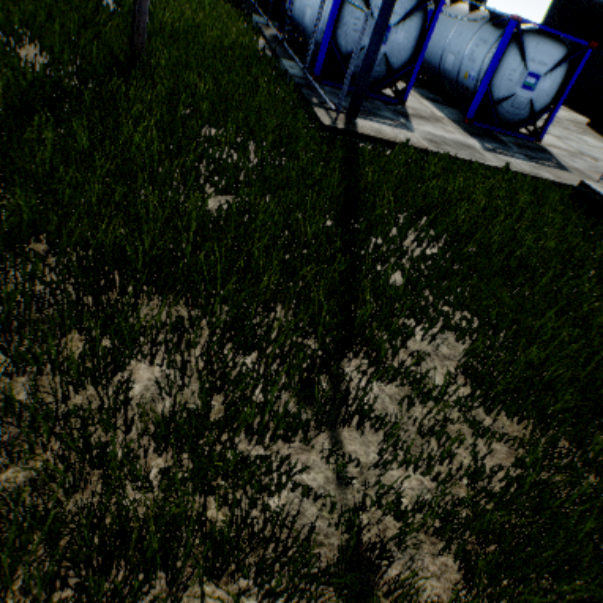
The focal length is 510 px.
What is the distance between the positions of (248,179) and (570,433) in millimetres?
5394

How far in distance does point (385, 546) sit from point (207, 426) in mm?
1457

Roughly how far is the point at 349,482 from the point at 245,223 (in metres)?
3.53

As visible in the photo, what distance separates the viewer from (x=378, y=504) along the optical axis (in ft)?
11.6

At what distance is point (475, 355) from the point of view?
16.7ft

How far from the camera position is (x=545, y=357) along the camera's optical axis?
5371mm

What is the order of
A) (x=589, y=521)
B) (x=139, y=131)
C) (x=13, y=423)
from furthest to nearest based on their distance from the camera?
(x=139, y=131) > (x=589, y=521) > (x=13, y=423)

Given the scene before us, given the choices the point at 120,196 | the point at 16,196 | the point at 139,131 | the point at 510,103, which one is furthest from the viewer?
the point at 510,103

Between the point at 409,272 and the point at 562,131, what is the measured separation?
17840 mm

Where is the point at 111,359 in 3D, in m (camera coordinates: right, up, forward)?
(-1.43, -0.44, 3.80)

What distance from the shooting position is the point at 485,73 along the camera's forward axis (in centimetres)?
1556

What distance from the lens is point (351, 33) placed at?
1401 centimetres

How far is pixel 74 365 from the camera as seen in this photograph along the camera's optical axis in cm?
354

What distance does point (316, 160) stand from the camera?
8.40 m

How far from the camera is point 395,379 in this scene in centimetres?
485

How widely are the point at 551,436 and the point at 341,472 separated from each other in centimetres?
236

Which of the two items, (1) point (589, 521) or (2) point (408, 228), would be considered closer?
(1) point (589, 521)

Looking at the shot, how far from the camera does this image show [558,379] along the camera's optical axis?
525 centimetres

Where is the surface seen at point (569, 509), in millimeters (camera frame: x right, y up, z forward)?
(2066, -1607, 3809)

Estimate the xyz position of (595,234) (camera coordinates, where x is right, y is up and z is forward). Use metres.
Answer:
(5.82, 1.31, 10.00)

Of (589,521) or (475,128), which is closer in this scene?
(589,521)

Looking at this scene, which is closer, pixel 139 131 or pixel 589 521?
pixel 589 521

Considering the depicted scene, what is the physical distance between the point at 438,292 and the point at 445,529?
138 inches
